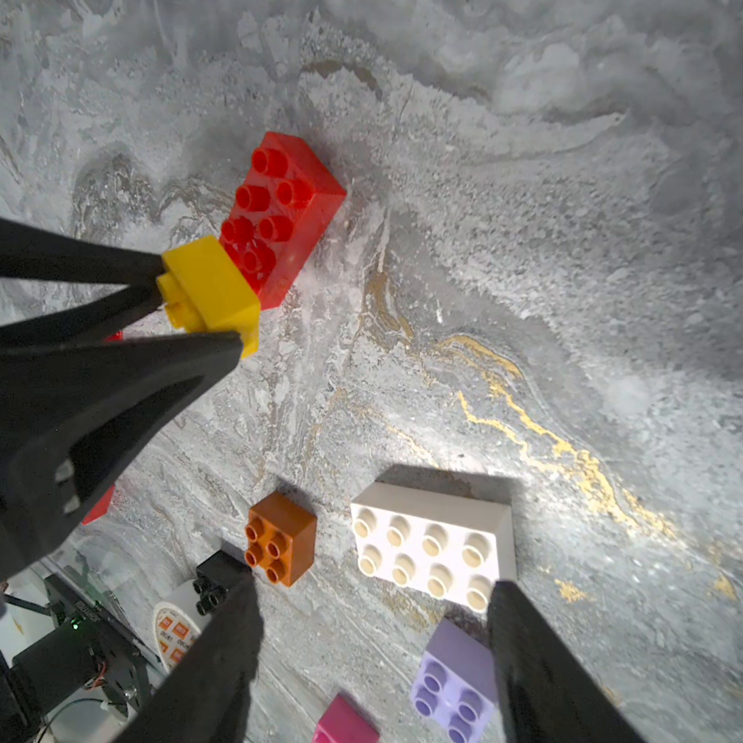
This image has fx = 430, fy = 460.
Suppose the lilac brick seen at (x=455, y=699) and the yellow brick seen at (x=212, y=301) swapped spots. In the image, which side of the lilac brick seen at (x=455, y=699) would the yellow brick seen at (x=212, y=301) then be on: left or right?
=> Right
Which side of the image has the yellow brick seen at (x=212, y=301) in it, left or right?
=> Left
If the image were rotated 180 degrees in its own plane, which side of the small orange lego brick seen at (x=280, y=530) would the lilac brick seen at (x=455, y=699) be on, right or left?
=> Left
